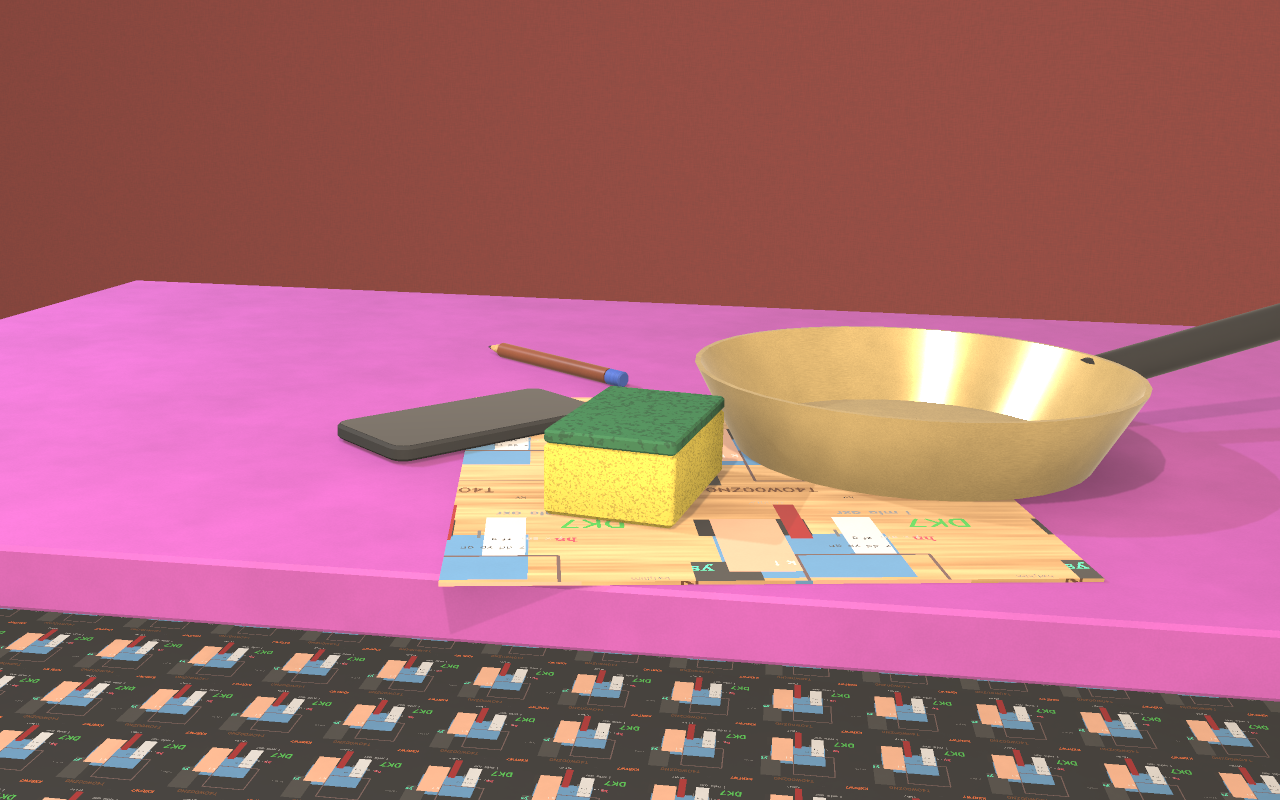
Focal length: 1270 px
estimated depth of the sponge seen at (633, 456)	21.9 inches.
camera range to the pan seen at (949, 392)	30.9 inches.
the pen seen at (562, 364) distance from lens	33.9 inches.
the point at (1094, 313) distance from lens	122.6 inches.
